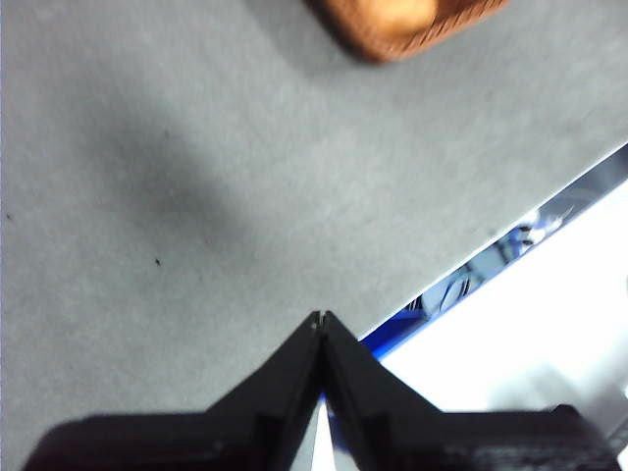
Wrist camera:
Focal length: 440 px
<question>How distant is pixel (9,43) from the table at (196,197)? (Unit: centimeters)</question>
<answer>It's about 22.4 cm.</answer>
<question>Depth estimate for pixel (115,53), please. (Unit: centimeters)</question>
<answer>Pixel (115,53) sits about 42.3 cm away.</answer>
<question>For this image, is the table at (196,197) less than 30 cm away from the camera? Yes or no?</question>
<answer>no</answer>
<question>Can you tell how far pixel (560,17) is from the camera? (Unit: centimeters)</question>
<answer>Pixel (560,17) sits about 54.7 cm away.</answer>
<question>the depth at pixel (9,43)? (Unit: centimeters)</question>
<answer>Close to 40.6 cm.</answer>
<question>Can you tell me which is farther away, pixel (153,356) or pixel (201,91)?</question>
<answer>Pixel (201,91) is further.</answer>
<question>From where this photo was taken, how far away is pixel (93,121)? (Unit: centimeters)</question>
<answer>Around 40.1 cm.</answer>
